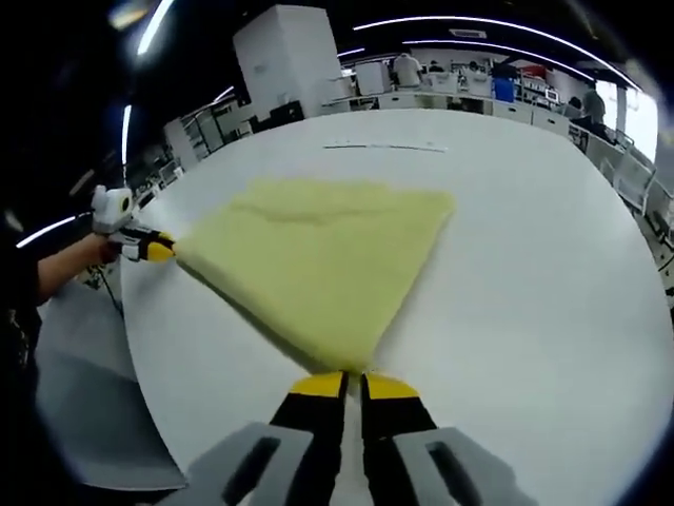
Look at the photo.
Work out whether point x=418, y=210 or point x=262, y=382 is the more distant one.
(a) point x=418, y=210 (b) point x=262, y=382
a
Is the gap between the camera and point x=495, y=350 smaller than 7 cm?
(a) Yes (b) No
b
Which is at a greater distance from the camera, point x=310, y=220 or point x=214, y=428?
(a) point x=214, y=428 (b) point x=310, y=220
b
